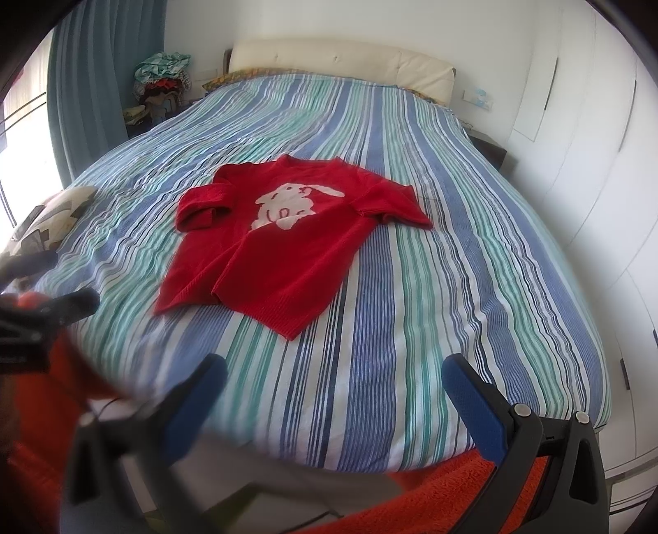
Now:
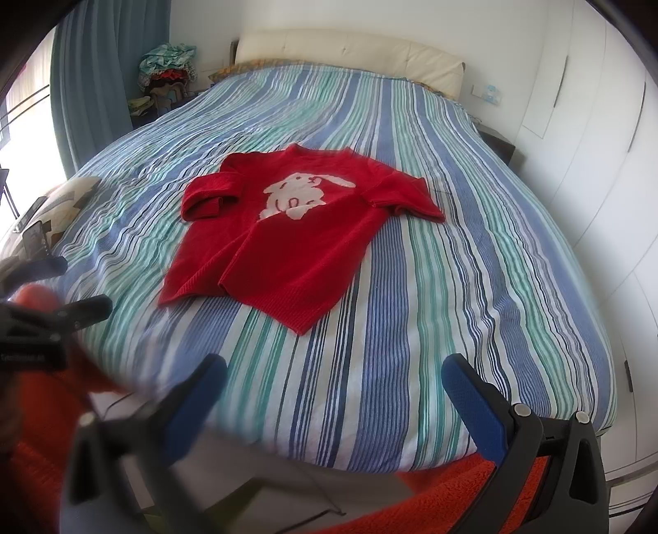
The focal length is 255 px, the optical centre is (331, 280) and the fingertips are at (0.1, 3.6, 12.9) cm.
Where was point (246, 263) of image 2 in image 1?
[238, 272]
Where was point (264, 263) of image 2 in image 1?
[255, 273]
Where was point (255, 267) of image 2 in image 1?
[246, 276]
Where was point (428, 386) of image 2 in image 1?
[414, 388]
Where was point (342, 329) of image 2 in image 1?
[329, 335]
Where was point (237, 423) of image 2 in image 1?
[230, 425]
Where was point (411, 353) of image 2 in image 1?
[397, 356]
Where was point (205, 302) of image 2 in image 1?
[199, 310]
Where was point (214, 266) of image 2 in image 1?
[207, 275]
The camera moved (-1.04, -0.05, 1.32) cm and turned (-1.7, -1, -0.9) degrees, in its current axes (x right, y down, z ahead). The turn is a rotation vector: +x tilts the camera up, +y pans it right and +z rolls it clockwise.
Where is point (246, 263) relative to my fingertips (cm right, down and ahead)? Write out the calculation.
In image 1: (238, 272)
Lens distortion: small
Corrected for the turn = (238, 272) rotated by (1.7, 1, 0.9) degrees = (243, 263)
Parallax in x = 243 - 246 = -3 px, too small to triangulate
Depth ≈ 33.1 cm
Right of the camera ≈ -11.5 cm
Down from the camera ≈ -2.3 cm
Offset = (right, down, depth) - fingertips = (-11.5, -2.3, 33.1) - (0.1, 3.6, 12.9) = (-11.6, -5.9, 20.2) cm
Between the fingers? no
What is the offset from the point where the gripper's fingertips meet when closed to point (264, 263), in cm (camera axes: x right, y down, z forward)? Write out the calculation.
In image 1: (255, 273)
Lens distortion: small
Corrected for the turn = (255, 273) rotated by (1.7, 1, 0.9) degrees = (260, 264)
Parallax in x = 260 - 264 = -4 px, too small to triangulate
Depth ≈ 34.0 cm
Right of the camera ≈ -9.2 cm
Down from the camera ≈ -2.2 cm
Offset = (right, down, depth) - fingertips = (-9.2, -2.2, 34.0) - (0.1, 3.6, 12.9) = (-9.3, -5.8, 21.1) cm
Between the fingers? no
